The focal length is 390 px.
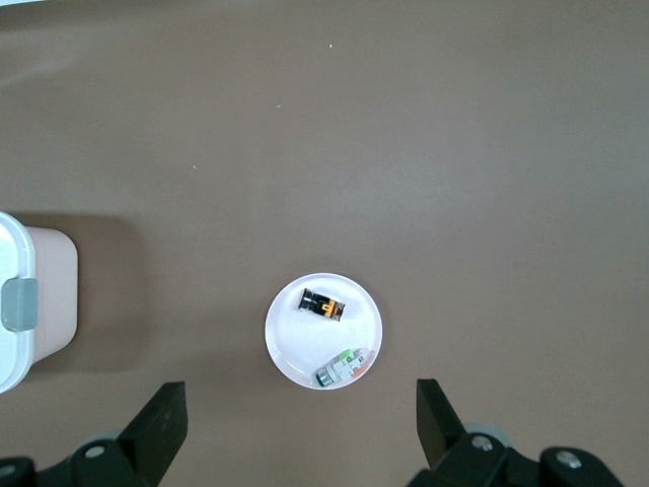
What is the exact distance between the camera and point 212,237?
0.64 m

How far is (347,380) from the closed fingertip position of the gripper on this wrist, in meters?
0.48

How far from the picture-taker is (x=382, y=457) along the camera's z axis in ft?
2.10

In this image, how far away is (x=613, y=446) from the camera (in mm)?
634

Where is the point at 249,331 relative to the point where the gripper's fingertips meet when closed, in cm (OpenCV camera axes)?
(-11.5, 8.1, 47.7)

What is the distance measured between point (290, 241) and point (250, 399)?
0.874 ft

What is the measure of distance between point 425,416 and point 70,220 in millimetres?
690

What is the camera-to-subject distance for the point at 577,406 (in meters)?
0.63

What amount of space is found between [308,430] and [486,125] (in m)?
0.57

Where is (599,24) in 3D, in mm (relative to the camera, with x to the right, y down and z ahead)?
(438, -353, 625)

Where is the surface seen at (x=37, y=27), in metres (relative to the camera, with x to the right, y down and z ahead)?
(-0.475, -0.356, 0.639)

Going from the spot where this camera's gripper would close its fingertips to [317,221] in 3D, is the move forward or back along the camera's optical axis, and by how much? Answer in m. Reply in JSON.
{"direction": "forward", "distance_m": 0.473}

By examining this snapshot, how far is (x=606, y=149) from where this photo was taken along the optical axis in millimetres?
628

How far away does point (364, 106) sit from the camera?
0.63 metres

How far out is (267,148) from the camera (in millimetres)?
636

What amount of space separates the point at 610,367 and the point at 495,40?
564 millimetres

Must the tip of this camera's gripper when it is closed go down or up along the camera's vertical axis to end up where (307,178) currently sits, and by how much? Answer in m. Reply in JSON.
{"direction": "up", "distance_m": 0.168}

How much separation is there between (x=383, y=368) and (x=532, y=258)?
11.85 inches

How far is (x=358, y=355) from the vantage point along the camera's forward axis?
0.62m

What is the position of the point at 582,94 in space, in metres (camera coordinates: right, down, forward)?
(0.413, -0.243, 0.627)

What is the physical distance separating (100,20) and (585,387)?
994 millimetres

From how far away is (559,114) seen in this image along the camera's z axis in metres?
0.63
